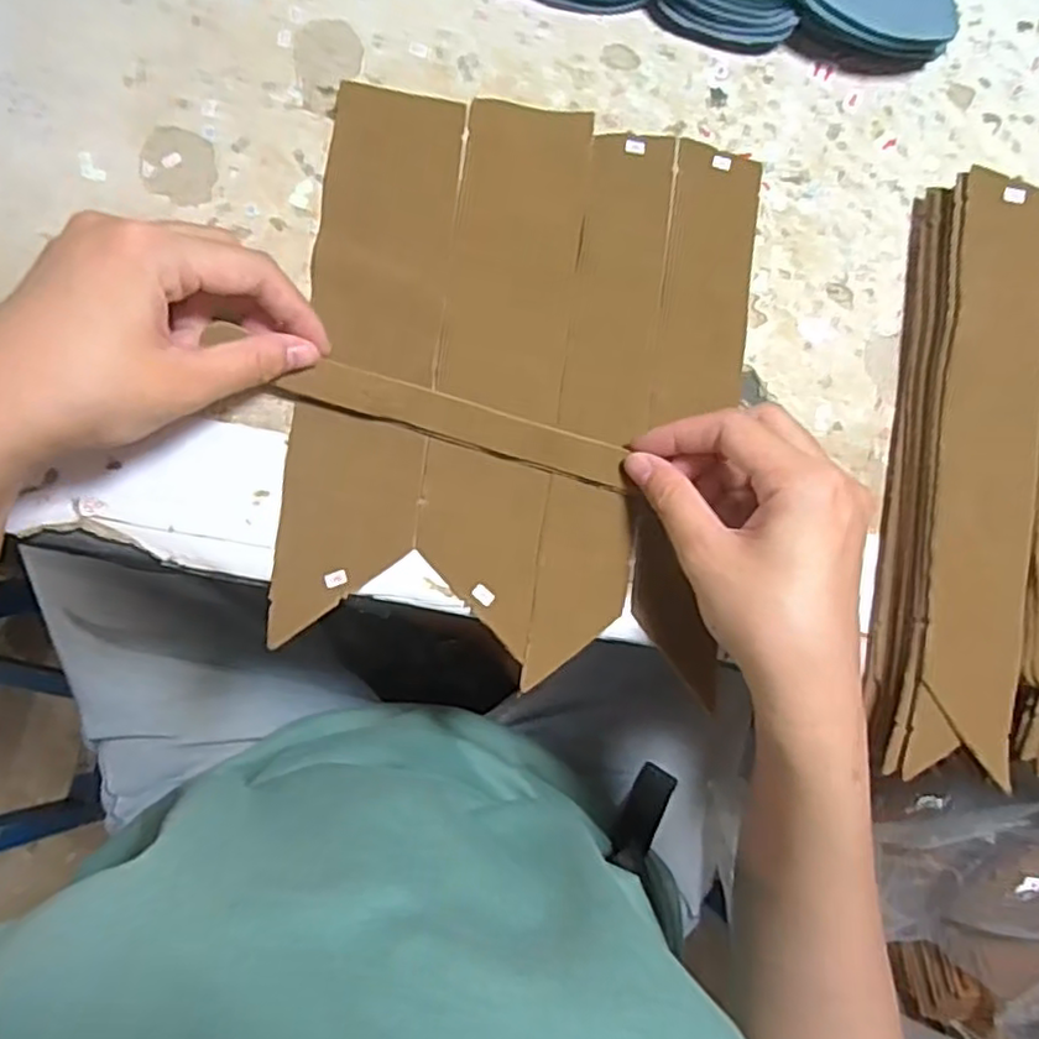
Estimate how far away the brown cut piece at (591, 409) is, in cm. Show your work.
Edges: (637, 135), (568, 658)
Physical size ≈ 22.4 cm
Apparent size = sqrt((637 - 568)^2 + (658 - 135)^2) = 528 px
Focal length ≈ 790 px
Depth = focal length * physical size / apparent size = 790 * 22.4 / 528 = 33.5 cm
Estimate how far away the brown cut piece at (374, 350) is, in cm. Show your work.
Edges: (371, 84), (300, 631)
Physical size ≈ 22.8 cm
Apparent size = sqrt((371 - 300)^2 + (631 - 84)^2) = 552 px
Depth = focal length * physical size / apparent size = 790 * 22.8 / 552 = 32.6 cm
